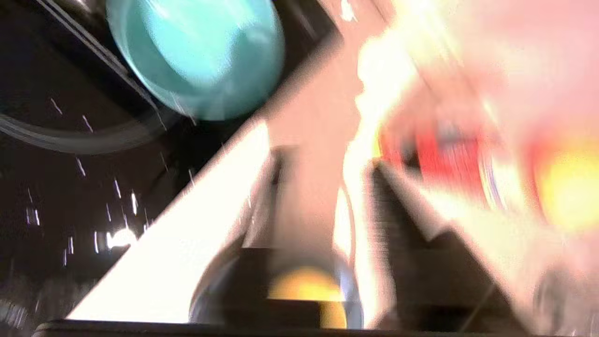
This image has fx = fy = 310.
> Find the difference in distance from the camera, pixel (516,166) versus pixel (96,234). Report lengths in centimeters. Round it. Answer in JSON.
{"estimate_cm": 14}
> In this picture, how far from the camera is pixel (137,172), in centimeters? Round it. Answer in JSON.
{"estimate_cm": 29}
> How far from the camera would you say pixel (524,247) is, in centimeters? Round it. Answer in JSON.
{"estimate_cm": 45}
> If I'm looking through this camera, how far away is pixel (98,238), in centimeters? Round it. Answer in JSON.
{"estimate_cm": 28}
> For this image, is pixel (166,206) less than 50 centimeters away from the camera? Answer in JSON.
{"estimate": true}
